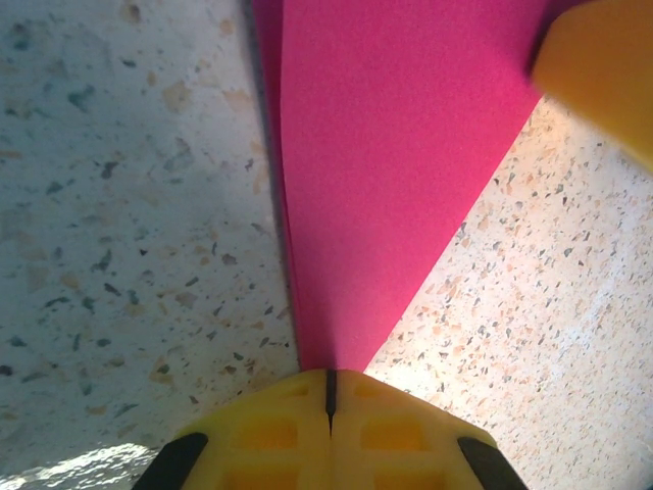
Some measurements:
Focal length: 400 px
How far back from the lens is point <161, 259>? About 2.6 inches from the camera.
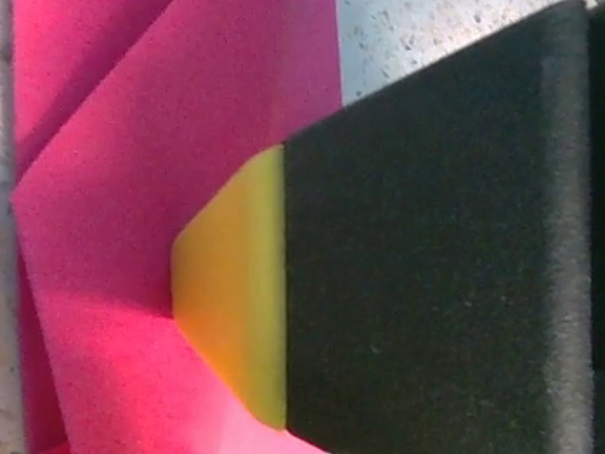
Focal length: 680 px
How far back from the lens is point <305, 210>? About 3.2 inches from the camera.
